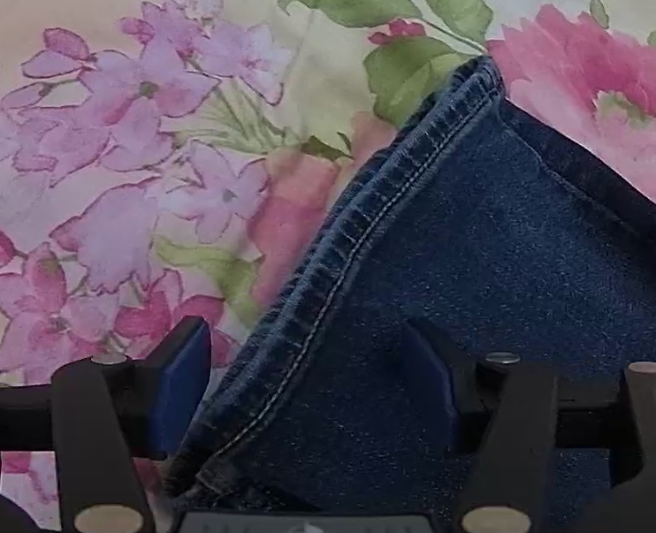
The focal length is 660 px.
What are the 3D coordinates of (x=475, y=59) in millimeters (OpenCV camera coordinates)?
(61, -84, 257)

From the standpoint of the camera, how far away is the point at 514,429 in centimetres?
8.4

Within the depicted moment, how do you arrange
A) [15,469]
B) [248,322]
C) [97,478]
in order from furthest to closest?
[248,322]
[15,469]
[97,478]

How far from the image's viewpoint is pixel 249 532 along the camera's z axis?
64mm

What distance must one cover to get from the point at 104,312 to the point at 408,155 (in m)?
0.113

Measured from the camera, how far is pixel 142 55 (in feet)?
0.726

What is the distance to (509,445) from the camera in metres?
0.080

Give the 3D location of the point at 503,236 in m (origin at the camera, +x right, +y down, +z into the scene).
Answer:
(0.062, -0.010, 0.228)

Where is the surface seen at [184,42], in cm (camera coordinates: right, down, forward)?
(-5.3, -8.2, 23.0)

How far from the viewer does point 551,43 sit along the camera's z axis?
0.983ft

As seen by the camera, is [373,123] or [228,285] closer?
[228,285]

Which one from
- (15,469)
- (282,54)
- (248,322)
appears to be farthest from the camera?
(282,54)

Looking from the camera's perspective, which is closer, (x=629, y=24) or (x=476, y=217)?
(x=476, y=217)

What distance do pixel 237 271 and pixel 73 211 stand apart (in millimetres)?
54

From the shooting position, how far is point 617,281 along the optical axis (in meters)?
0.234

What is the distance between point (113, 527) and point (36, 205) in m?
0.147

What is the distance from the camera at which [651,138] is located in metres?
0.296

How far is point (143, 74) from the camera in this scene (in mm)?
217

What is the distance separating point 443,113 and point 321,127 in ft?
0.149

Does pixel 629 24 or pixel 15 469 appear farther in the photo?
pixel 629 24

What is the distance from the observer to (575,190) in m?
0.245

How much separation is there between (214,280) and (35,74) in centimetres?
9.5

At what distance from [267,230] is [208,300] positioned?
0.033m
